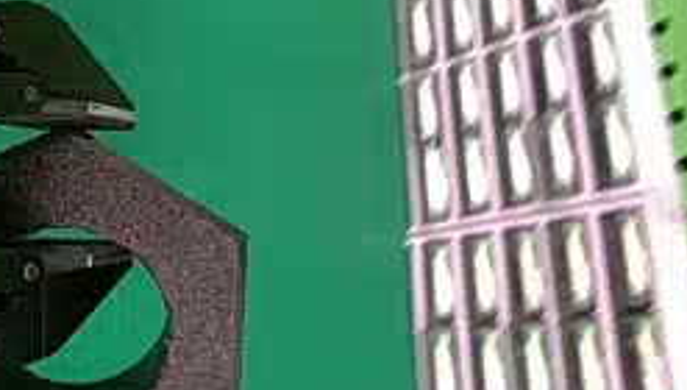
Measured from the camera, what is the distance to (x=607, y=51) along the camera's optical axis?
48.2cm

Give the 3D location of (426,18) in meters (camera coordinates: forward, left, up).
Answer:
(0.607, -0.086, 0.181)

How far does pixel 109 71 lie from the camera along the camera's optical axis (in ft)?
1.222

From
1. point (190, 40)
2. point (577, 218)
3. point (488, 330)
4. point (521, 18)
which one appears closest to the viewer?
point (190, 40)

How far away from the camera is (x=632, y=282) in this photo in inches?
17.30

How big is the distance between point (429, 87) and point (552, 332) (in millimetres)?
259

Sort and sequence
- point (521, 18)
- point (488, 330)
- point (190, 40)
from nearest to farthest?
point (190, 40), point (488, 330), point (521, 18)

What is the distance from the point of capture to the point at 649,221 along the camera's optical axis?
0.444 meters

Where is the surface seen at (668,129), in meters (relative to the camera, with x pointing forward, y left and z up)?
(0.572, -0.321, 0.065)

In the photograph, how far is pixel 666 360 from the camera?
418 mm

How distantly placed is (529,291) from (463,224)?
8.8cm

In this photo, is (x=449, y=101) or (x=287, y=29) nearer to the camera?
(x=287, y=29)

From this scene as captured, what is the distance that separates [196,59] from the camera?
16.71 inches

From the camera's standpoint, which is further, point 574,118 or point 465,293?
point 465,293

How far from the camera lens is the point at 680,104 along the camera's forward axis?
580 mm

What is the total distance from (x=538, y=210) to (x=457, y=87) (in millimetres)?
150

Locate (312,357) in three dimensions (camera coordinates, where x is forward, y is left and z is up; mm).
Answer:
(463, 23, -124)

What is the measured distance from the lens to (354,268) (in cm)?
51.8

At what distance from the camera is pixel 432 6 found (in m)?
0.605

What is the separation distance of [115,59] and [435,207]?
312 mm

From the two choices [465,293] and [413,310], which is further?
[413,310]

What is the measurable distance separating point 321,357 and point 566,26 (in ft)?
1.144

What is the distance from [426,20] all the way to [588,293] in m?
0.312
